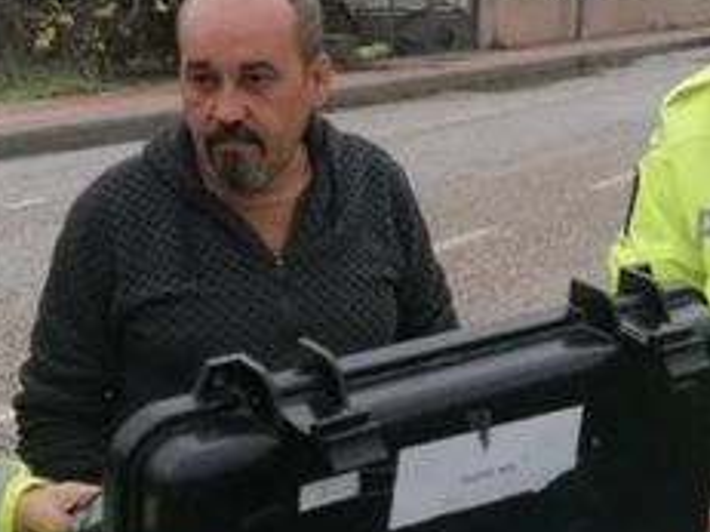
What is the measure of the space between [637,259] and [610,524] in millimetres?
1143

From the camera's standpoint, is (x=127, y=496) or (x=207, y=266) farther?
(x=207, y=266)

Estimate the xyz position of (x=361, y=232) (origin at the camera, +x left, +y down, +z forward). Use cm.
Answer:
(-1, -6, 275)

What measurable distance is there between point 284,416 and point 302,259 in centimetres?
178

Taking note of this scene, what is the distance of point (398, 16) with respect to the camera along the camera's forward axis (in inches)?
1054

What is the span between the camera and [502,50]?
2757cm

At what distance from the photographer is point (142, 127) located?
1540 cm

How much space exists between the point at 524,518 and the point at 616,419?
10 centimetres

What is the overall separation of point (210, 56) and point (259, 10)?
13 cm

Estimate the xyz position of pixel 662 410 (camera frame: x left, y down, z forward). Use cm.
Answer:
(-22, 11, 113)

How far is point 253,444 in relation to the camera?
885 millimetres

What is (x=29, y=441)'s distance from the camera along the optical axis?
2616 mm

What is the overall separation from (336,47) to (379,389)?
22632 mm

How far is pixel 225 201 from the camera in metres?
2.68

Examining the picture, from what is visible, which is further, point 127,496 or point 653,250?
point 653,250

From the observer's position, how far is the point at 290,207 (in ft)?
8.97

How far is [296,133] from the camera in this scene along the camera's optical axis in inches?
108

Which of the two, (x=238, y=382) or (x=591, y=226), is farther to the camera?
(x=591, y=226)

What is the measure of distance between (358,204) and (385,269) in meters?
0.13

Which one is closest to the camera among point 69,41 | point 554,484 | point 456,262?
point 554,484

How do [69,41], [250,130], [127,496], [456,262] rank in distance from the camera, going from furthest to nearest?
[69,41]
[456,262]
[250,130]
[127,496]

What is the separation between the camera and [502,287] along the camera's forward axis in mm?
7855

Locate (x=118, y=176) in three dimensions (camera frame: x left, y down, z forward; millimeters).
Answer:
(418, -157, 2661)
